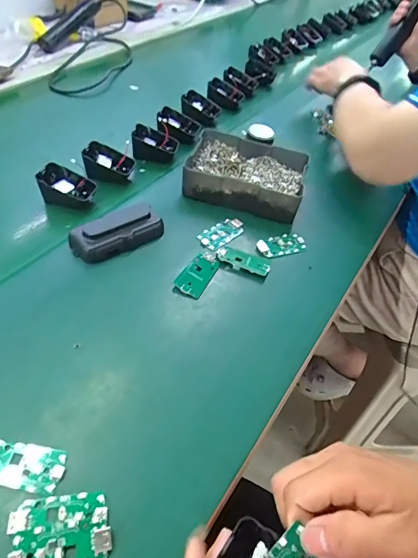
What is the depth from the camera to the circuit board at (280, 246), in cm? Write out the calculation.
Edge pixels: (257, 250), (304, 240)
True size across the view ≈ 6.0 cm
Size in pixels = √((304 - 257)² + (250 - 240)²) = 48 px
Focal length ≈ 400 px
Distance from the camera = focal length × true size / size in pixels = 400 × 6.0 / 48 = 50.0 cm
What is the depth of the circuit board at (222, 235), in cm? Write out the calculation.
Edge pixels: (201, 245), (241, 221)
True size across the view ≈ 5.9 cm
Size in pixels = √((241 - 201)² + (245 - 221)²) = 47 px
Distance from the camera = focal length × true size / size in pixels = 400 × 5.9 / 47 = 50.2 cm
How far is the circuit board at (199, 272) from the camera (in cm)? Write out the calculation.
Edge pixels: (208, 252), (182, 293)
True size across the view ≈ 5.5 cm
Size in pixels = √((208 - 182)² + (293 - 252)²) = 49 px
Distance from the camera = focal length × true size / size in pixels = 400 × 5.5 / 49 = 44.9 cm
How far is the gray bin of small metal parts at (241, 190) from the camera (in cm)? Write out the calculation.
Edge pixels: (184, 162), (303, 194)
True size across the view ≈ 17.2 cm
Size in pixels = √((303 - 184)² + (194 - 162)²) = 123 px
Distance from the camera = focal length × true size / size in pixels = 400 × 17.2 / 123 = 55.9 cm
